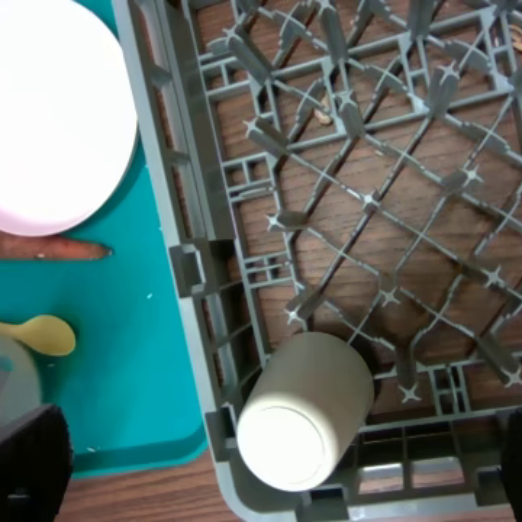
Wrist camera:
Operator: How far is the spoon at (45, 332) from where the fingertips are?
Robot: 35.1 cm
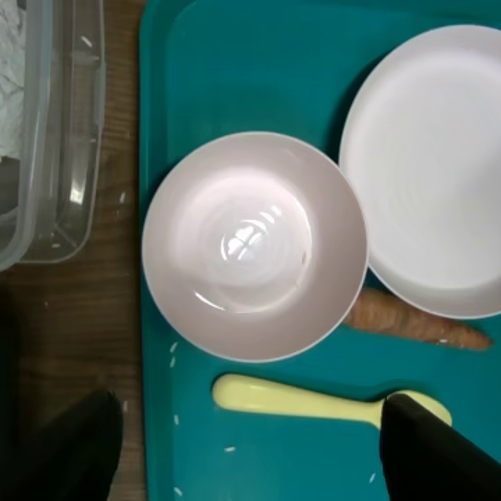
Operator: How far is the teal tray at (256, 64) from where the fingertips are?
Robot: 23.5 cm
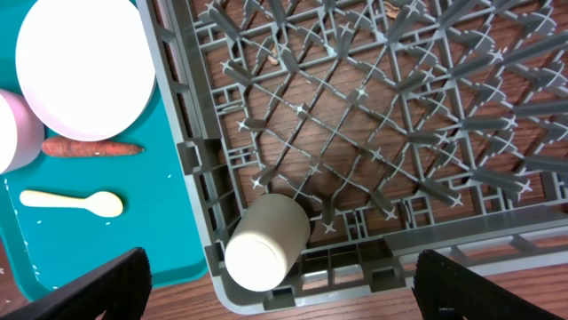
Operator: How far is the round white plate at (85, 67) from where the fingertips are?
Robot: 39.4 cm
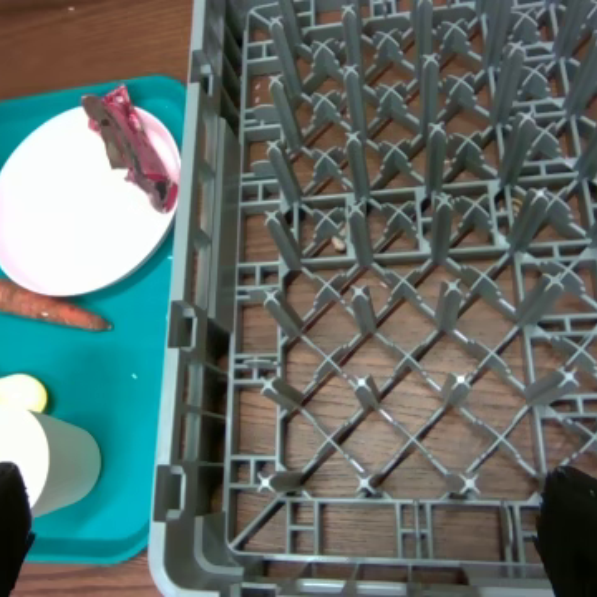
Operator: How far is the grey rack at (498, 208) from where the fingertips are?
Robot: 35.1 cm
